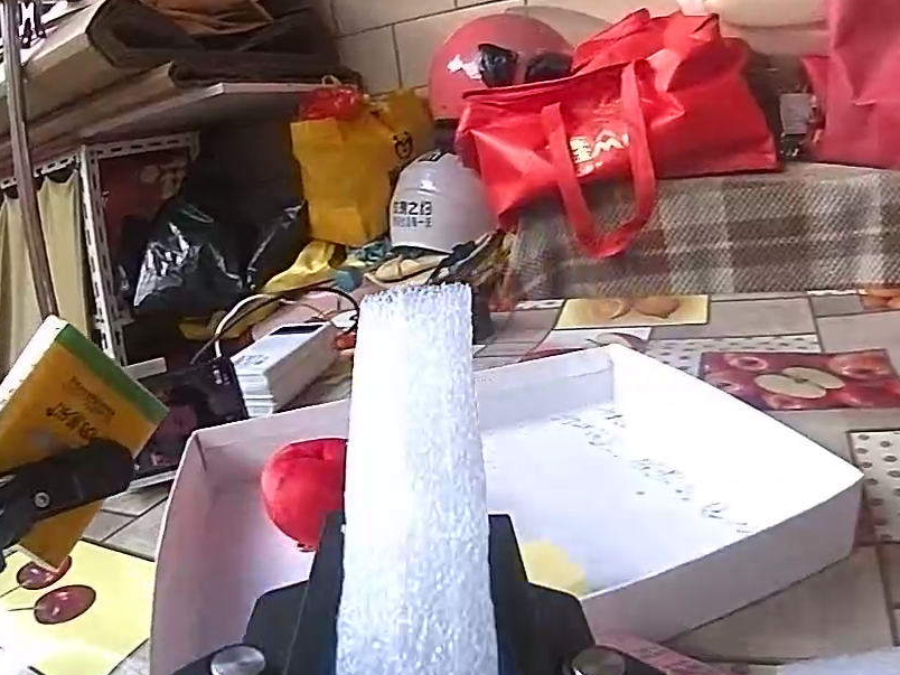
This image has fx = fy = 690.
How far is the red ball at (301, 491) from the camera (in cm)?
36.1
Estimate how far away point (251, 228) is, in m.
1.252
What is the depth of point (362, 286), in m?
1.101
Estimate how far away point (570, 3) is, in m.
1.076
